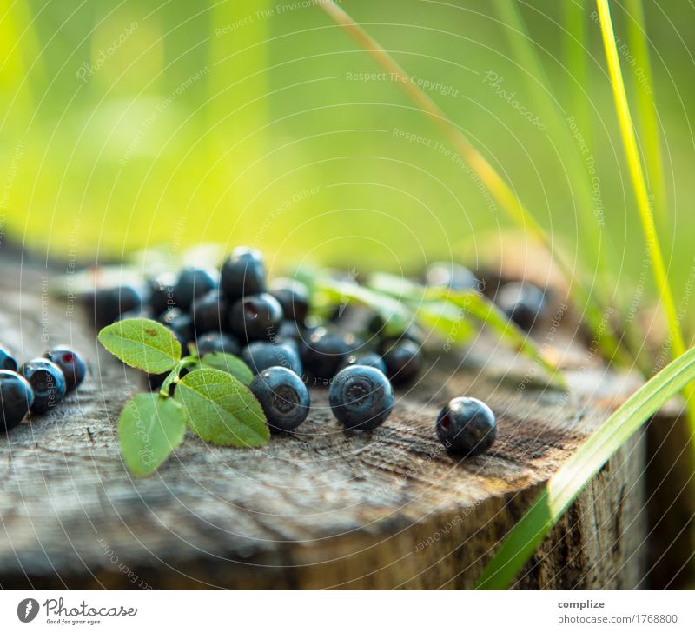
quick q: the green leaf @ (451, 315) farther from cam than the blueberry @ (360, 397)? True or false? True
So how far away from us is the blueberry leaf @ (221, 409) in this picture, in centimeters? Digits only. 13.3
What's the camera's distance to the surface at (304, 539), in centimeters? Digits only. 11.9
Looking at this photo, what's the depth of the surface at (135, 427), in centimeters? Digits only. 12.7
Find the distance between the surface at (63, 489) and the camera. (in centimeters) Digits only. 12.6
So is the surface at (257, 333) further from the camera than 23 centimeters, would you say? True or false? False
